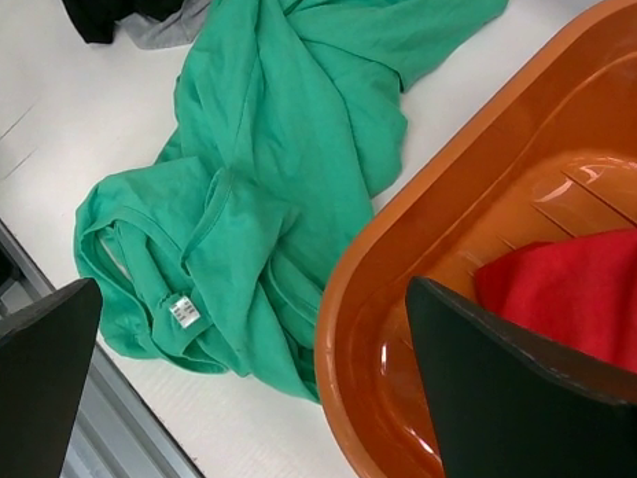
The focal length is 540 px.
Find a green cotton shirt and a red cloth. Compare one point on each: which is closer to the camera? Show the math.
Green cotton shirt: pixel (249, 206), depth: about 36.4 cm
Red cloth: pixel (608, 296), depth: about 25.5 cm
Depths: 25.5 < 36.4
Answer: red cloth
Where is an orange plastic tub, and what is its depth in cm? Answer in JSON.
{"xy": [566, 154], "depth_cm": 35.9}
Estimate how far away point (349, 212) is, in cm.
39.4
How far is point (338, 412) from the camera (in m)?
0.215
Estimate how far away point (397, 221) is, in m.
0.235
